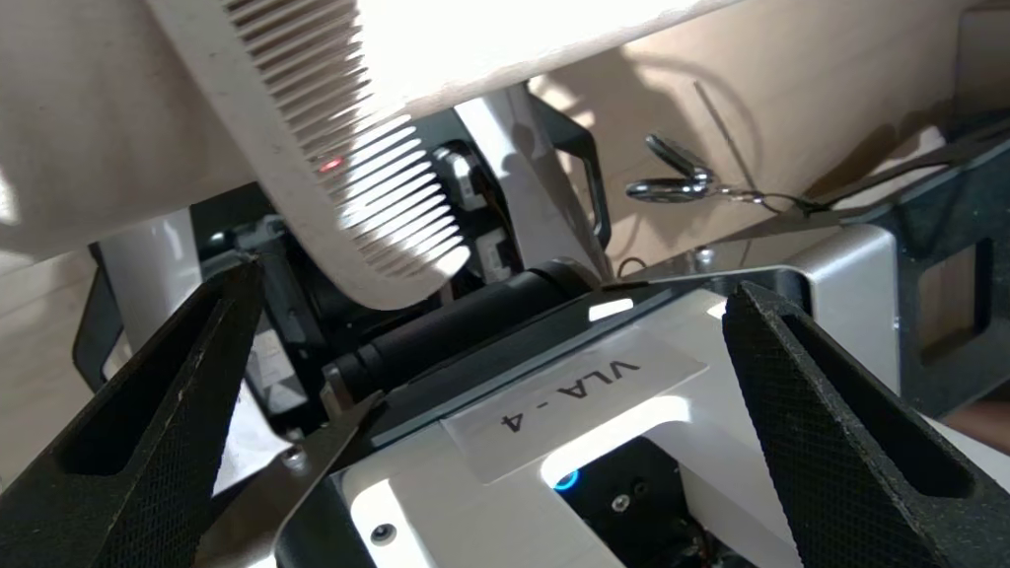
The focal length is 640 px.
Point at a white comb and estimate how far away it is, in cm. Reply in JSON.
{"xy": [252, 7], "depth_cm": 9.2}
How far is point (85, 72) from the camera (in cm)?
9.0
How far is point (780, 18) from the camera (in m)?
0.997
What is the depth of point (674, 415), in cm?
24.3
